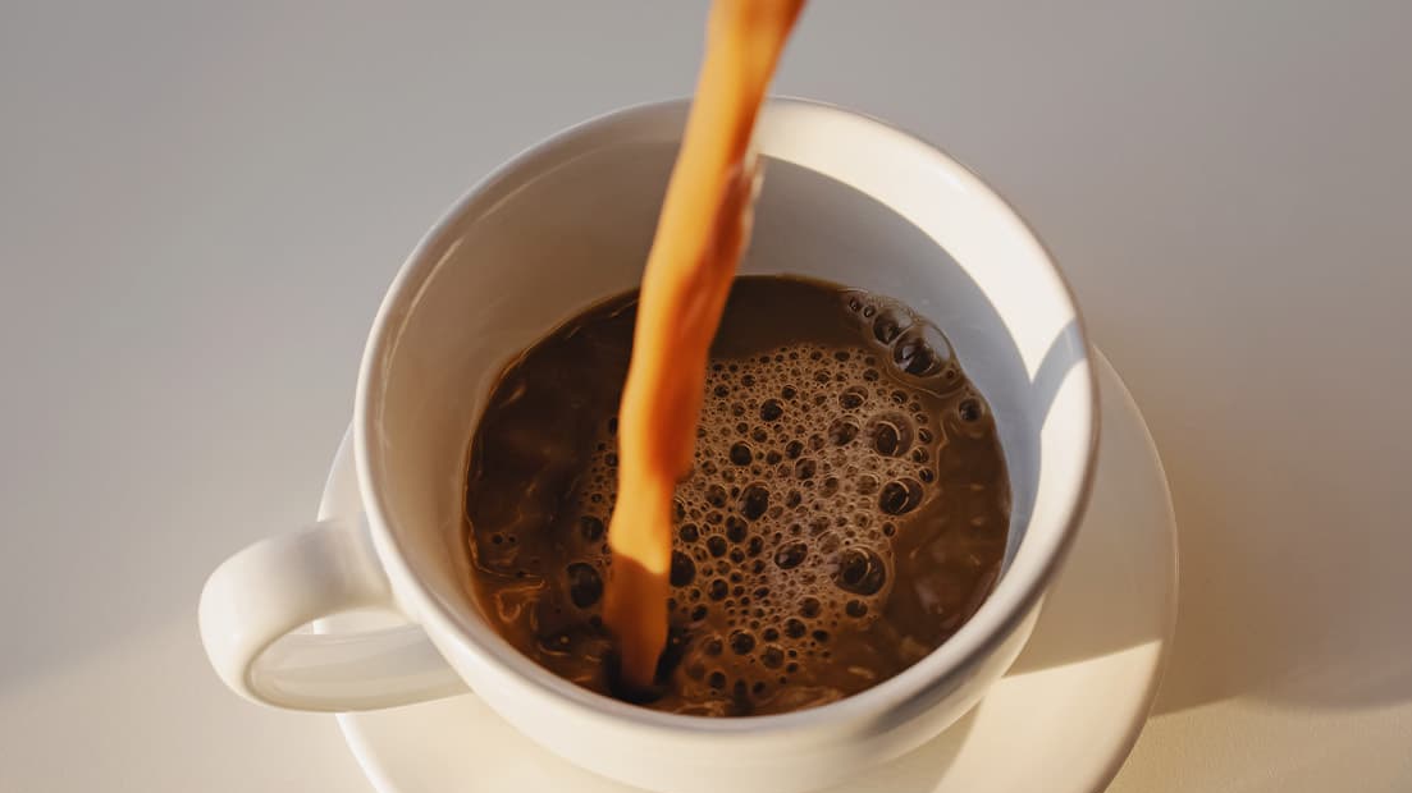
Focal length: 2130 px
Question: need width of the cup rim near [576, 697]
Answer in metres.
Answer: 0.085

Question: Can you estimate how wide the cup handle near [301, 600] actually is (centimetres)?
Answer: 3.3

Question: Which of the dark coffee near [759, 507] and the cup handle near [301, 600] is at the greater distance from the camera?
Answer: dark coffee

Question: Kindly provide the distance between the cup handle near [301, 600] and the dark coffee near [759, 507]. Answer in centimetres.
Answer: 7.6

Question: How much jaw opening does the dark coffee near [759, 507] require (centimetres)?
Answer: 7.7

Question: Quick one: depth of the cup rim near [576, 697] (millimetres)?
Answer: 243

